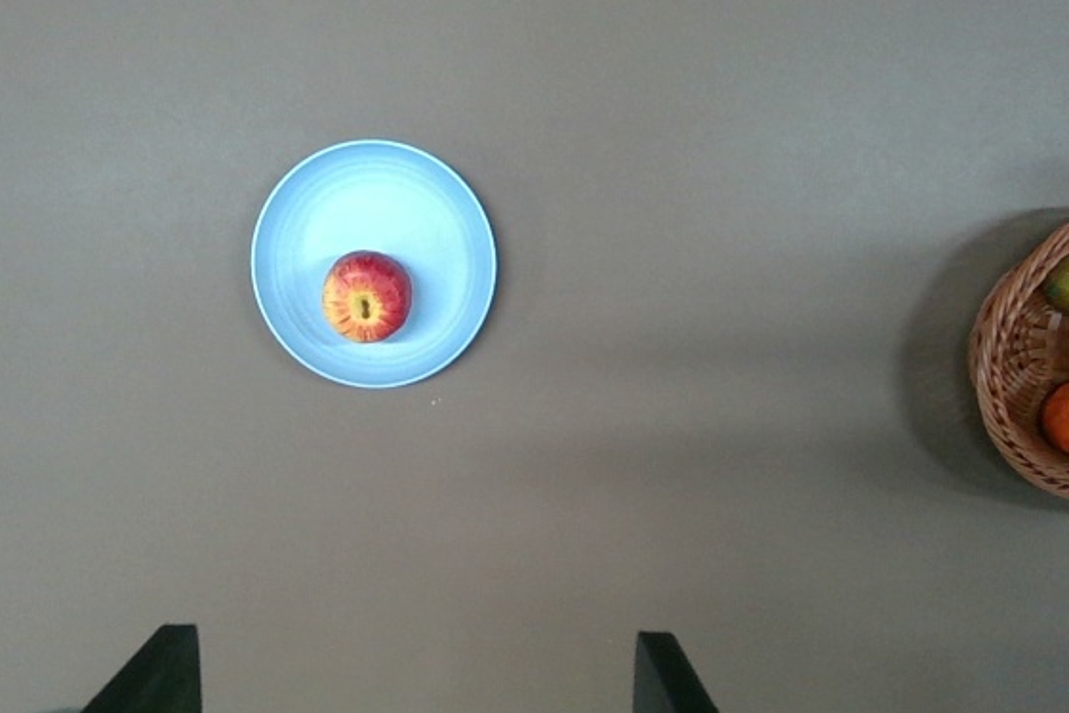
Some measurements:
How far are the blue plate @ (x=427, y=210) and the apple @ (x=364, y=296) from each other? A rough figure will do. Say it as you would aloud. ten centimetres
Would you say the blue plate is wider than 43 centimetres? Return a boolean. false
